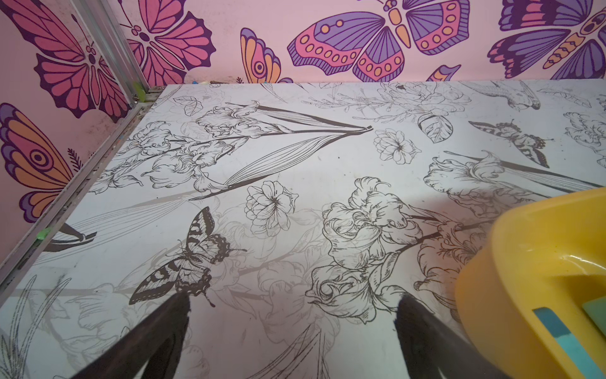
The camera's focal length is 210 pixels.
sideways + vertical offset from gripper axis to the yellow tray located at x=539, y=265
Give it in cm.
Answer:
right: 20.0 cm and down: 4.5 cm
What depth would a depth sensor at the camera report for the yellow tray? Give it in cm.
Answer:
approximately 17.4 cm
